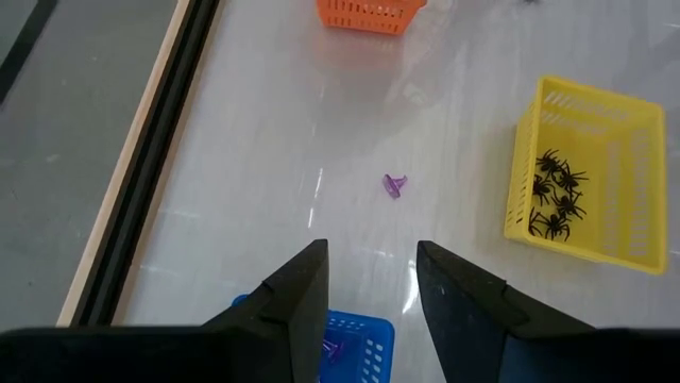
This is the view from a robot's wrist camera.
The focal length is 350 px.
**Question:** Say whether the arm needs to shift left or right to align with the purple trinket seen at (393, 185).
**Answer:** Pretty sure it's right.

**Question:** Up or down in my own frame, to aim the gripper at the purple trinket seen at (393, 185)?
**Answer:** The gripper should go down.

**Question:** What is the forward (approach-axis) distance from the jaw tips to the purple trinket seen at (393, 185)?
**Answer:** About 21.1 cm along the axis.

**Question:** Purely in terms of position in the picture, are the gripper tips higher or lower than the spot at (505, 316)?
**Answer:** The gripper tips are higher in the picture.

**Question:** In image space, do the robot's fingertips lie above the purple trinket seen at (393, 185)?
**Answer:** No.

